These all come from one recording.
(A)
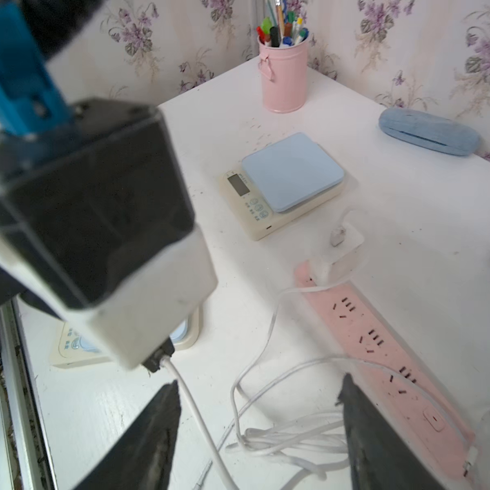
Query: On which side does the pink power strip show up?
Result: right
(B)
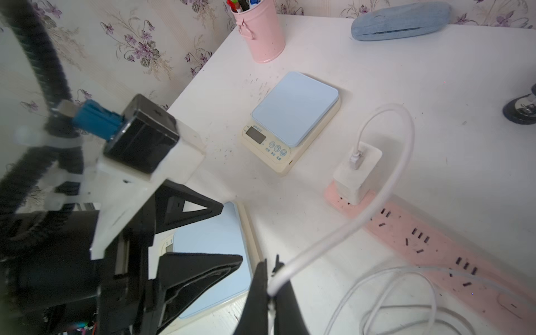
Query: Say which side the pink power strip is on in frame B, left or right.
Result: right
